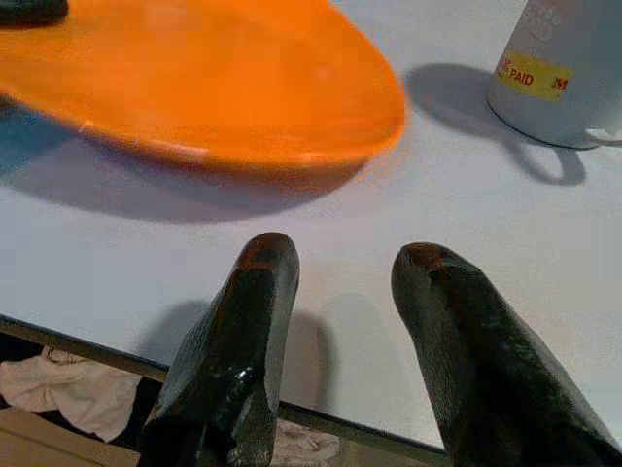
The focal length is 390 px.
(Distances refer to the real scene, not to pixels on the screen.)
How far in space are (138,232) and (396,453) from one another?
11.6 centimetres

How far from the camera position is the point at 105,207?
6.00 inches

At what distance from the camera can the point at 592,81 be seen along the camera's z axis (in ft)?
0.666

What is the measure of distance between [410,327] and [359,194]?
0.097 metres

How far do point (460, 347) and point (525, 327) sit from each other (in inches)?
0.45

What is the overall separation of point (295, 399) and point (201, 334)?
2.49 inches

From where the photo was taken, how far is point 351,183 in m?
0.187

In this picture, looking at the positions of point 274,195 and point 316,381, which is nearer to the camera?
point 316,381

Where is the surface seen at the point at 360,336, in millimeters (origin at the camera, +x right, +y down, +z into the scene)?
(16, 36, 132)

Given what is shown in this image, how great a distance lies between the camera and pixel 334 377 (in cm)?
12.3

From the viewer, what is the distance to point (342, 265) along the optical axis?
152 millimetres

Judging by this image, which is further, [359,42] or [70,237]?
[359,42]

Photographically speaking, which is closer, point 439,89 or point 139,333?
point 139,333

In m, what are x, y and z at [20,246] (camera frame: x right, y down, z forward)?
(-0.100, 0.006, 0.135)

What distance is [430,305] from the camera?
7.8 cm

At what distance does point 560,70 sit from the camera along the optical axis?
208mm

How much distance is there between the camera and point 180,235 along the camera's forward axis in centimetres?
14.9

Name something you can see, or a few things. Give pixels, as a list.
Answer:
- plate (194, 69)
